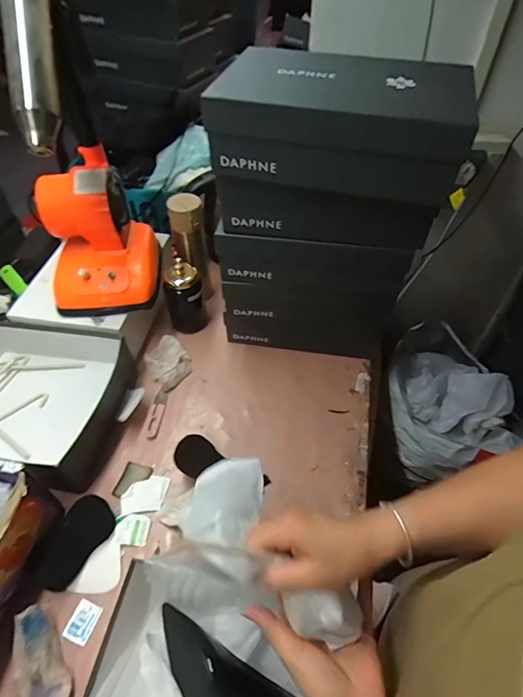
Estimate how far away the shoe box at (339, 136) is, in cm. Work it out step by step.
Edge pixels: (201, 107), (477, 131)
Real size ~ 34.5 cm
Size in pixels = sqrt((477 - 201)**2 + (131 - 107)**2) = 277 px
Focal length ~ 410 px
Depth = focal length * real size / size in pixels = 410 * 34.5 / 277 = 51.1 cm
